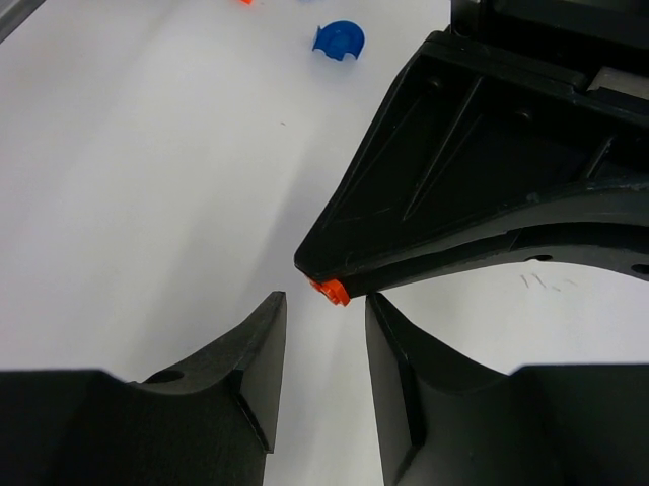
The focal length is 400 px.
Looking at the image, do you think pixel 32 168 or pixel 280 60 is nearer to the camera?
pixel 32 168

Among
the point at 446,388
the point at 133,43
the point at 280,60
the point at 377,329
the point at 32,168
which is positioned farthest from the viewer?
the point at 280,60

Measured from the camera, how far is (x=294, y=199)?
1.046 ft

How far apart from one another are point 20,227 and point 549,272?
0.426 m

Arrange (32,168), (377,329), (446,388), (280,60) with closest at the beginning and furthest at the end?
(446,388), (377,329), (32,168), (280,60)

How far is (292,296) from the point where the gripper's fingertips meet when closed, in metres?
0.141

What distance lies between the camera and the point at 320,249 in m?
0.129

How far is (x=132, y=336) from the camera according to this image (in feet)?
0.798

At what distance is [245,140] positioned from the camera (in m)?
0.326

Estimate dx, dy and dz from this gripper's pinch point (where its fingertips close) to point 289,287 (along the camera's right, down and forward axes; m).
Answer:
(-0.028, 0.007, 0.140)

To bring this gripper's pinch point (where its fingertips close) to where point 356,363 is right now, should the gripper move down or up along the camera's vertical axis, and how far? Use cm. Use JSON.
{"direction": "down", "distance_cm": 6.1}

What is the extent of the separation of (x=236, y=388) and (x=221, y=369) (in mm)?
10

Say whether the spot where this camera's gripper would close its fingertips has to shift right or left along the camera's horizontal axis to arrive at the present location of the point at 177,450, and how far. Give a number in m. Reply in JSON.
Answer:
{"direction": "left", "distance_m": 0.018}

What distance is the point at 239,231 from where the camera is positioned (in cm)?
29.3

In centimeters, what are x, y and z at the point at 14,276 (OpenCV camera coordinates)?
(-18.9, 1.7, 23.5)

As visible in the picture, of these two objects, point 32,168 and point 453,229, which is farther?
point 32,168

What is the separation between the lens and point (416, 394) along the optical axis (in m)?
0.069

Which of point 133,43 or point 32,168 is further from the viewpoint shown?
point 133,43

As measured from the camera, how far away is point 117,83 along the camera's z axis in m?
0.308

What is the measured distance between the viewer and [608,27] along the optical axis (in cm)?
10.3

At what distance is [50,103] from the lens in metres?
0.284

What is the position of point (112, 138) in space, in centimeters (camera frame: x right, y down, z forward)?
(-16.0, -8.0, 28.9)

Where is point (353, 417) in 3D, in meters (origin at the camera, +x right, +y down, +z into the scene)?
(0.014, 0.114, 0.268)

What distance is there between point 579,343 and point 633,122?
12.68 inches

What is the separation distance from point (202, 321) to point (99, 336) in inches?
2.34

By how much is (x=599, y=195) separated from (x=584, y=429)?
0.090 metres

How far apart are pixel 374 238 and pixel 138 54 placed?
1.007 ft
